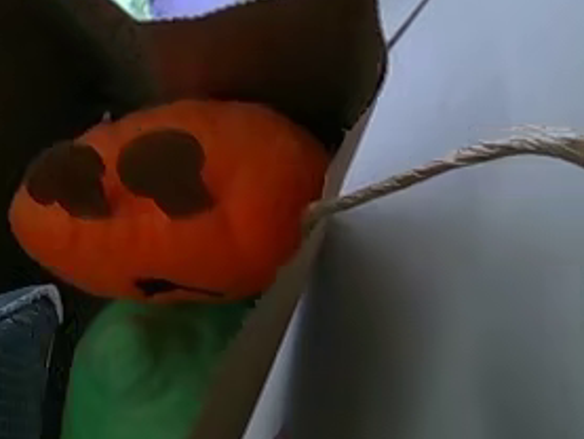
### is the orange plush toy at (176, 201) thinner than 3.9in across
Answer yes or no.
yes

### how long is the orange plush toy at (176, 201)
approximately 3.0in

### What distance is the orange plush toy at (176, 201) from the camera at?
approximately 8.0in

### Please compute the straight-line distance between the orange plush toy at (176, 201) and the green plush at (146, 357).
approximately 1.8in

